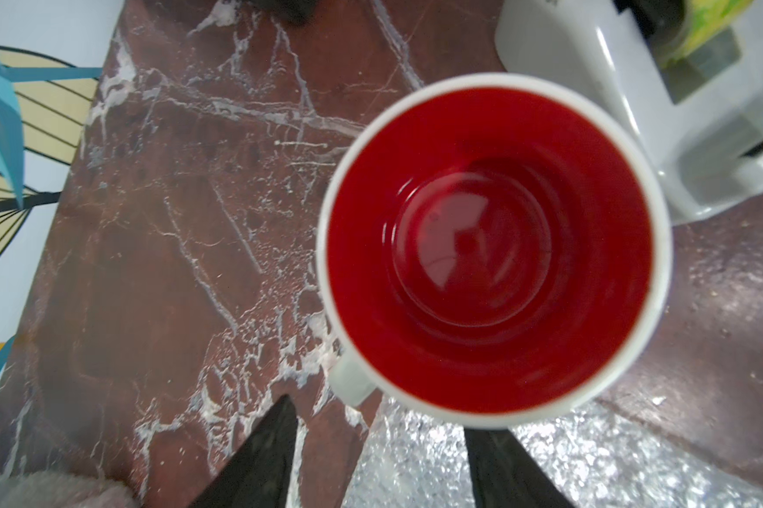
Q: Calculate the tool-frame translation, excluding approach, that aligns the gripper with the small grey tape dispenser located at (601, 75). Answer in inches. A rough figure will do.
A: Move 3 inches to the right and 4 inches up.
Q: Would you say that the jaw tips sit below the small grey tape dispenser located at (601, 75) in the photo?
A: Yes.
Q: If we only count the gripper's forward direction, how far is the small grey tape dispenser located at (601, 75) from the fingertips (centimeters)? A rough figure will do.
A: Something like 5 centimeters.
